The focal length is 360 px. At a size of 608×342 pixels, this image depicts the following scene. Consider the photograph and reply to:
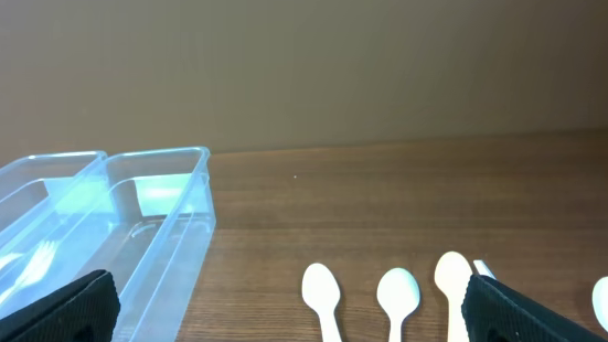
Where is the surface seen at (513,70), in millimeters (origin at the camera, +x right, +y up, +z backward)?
(323, 156, -556)

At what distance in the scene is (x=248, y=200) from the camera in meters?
0.493

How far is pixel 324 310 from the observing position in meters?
0.307

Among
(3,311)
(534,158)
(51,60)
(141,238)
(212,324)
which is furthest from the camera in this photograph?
(51,60)

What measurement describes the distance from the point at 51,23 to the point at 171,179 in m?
0.371

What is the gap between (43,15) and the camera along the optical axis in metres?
0.548

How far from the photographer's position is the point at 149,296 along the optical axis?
258mm

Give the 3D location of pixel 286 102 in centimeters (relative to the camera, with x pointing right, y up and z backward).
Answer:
(-3.0, 11.6, -60.0)

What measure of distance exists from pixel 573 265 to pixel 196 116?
55.2 cm

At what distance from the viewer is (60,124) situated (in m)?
0.643

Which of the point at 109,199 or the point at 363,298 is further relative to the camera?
the point at 109,199

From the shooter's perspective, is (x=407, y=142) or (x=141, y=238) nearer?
(x=141, y=238)

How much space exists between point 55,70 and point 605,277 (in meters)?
0.790

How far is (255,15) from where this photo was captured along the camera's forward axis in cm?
53.4

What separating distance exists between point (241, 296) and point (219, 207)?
0.167m

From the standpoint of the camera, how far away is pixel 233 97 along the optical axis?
60.1cm

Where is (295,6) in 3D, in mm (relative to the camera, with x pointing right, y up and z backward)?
(-13, 246, -524)

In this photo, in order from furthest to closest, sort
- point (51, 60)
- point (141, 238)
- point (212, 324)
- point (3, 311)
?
point (51, 60)
point (141, 238)
point (3, 311)
point (212, 324)

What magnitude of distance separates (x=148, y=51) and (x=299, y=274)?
44.1 cm

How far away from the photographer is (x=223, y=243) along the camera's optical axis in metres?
0.413

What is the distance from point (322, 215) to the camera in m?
0.446

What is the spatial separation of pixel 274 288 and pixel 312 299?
45 mm
